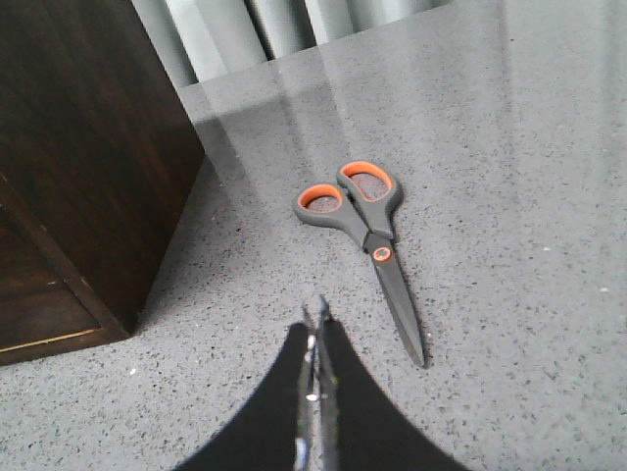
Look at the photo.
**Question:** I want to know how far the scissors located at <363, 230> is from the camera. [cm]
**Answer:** It's 31.5 cm away.

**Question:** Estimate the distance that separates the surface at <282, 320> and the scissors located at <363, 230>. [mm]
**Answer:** That's roughly 80 mm.

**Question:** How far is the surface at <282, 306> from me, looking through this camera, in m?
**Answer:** The surface at <282, 306> sits about 0.295 m away.

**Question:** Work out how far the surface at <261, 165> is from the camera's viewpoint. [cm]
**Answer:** Maybe 45.5 cm.

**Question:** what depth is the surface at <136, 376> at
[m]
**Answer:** It's 0.285 m away.

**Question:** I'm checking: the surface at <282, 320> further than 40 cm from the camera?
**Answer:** No.

